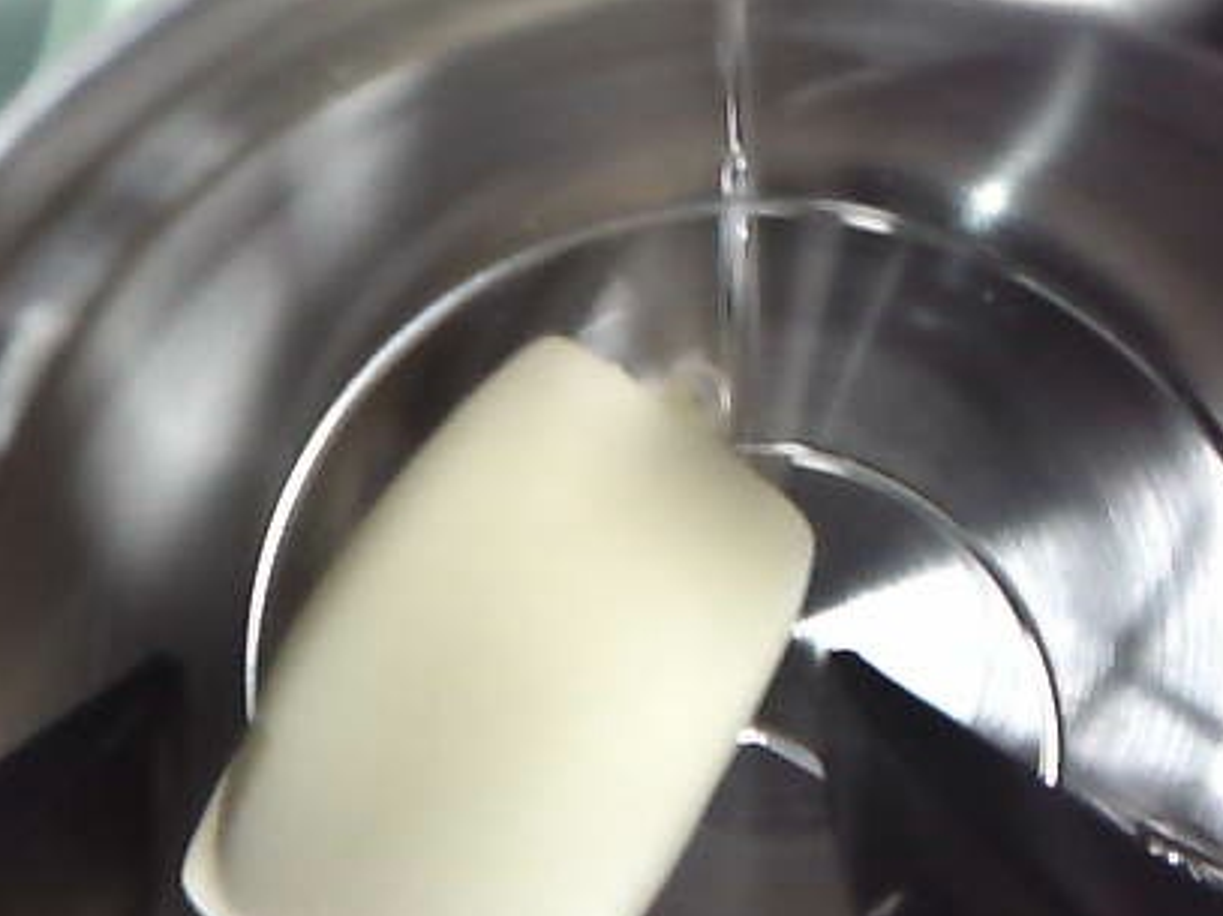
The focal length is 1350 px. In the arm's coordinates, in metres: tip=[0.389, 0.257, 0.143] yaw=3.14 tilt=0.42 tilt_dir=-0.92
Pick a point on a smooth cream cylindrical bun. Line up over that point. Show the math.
Smooth cream cylindrical bun: pixel (503, 827)
Spot straight below the gripper: (506, 699)
Gap right in the image ≈ 0.004 m
Gap up in the image ≈ -0.005 m
Image right, in the arm's axes = (cos(yaw), sin(yaw)) = (cos(3.14), sin(3.14)) = (-1.000, 0.002)
Image up, in the arm's axes = (-sin(yaw), cos(yaw)) = (-0.002, -1.000)
Move = gap right × image right + gap up × image up = 0.004 × (-1.000, 0.002) + (-0.005) × (-0.002, -1.000) = (-0.004, 0.005) m
Goal = tip + move = (0.389, 0.257) + (-0.004, 0.005) = (0.385, 0.262) m
Distance to move = √((-0.004)² + 0.005²) = 0.006 m
Already lined up (within 0.02 m)? 0.006 < 0.02, so yes
